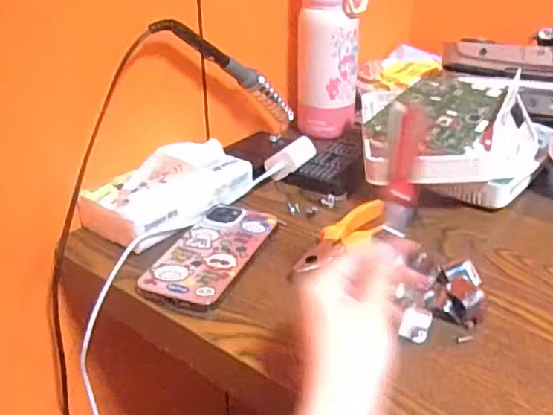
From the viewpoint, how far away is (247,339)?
422 millimetres

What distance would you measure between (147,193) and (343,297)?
0.819ft

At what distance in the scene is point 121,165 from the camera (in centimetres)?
57.7

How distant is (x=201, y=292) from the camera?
0.455 metres

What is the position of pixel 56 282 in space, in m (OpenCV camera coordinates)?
(-0.197, 0.068, 0.525)

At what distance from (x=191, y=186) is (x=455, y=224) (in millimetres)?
251

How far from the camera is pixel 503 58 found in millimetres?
691

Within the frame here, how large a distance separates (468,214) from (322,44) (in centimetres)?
25.5

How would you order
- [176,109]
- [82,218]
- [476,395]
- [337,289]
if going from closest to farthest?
[337,289], [476,395], [82,218], [176,109]

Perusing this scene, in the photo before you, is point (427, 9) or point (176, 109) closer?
point (176, 109)

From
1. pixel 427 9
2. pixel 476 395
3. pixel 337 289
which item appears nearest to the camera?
pixel 337 289

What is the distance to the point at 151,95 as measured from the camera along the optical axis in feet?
1.892

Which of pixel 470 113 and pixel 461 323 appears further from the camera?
pixel 470 113

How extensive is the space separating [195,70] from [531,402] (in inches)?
16.88

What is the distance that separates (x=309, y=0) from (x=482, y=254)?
1.121 ft

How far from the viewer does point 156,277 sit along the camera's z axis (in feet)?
1.533

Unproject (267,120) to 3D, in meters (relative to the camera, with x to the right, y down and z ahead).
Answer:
(-0.010, -0.106, 0.707)

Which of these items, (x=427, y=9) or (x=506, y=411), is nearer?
(x=506, y=411)

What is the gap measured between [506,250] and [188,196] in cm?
29.0

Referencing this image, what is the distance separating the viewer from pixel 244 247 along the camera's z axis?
1.654 ft

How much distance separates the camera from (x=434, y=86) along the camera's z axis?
640 millimetres

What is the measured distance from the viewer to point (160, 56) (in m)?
0.571

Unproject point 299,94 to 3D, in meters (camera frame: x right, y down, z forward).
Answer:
(0.029, -0.139, 0.716)
